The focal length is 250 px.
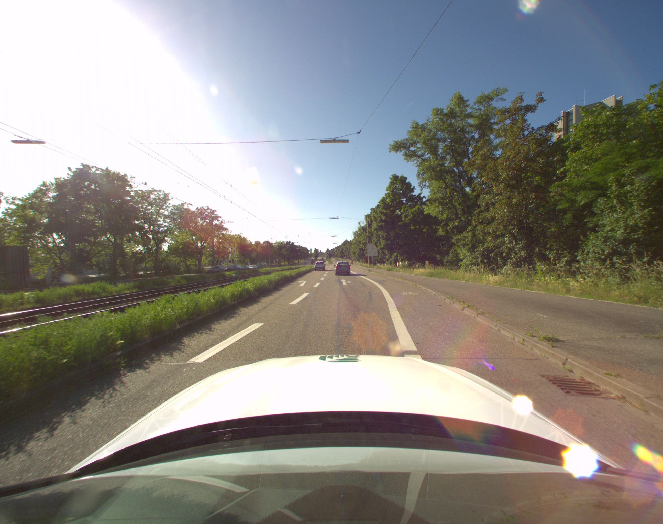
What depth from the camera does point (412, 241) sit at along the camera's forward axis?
32.0 metres

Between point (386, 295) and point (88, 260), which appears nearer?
point (386, 295)

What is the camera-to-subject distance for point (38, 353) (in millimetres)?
2911

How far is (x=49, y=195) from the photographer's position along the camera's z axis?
3299 centimetres

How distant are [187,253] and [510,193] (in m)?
53.7

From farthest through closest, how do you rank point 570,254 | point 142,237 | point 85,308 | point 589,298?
point 142,237, point 570,254, point 85,308, point 589,298

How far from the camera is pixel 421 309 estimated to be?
24.9 ft

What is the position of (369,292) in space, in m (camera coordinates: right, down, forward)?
(1.55, 1.49, 11.66)

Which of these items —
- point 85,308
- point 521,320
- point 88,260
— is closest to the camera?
point 521,320

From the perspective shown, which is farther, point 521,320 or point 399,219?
point 399,219

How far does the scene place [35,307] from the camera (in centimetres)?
936

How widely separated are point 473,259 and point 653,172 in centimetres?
1006

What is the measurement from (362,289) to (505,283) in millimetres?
6692

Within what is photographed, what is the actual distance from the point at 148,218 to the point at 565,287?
43887 millimetres

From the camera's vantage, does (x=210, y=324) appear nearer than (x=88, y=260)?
Yes

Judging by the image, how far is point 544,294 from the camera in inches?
341

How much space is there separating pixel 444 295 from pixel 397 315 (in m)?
3.90

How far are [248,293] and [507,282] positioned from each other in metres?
11.7

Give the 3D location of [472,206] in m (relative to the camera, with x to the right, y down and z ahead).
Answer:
(17.29, -6.75, 31.56)

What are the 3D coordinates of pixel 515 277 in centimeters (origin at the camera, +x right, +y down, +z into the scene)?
(808, 75, 1116)

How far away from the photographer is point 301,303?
9289 mm

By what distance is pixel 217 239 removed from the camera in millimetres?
55192

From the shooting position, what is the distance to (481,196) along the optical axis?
50.2 ft
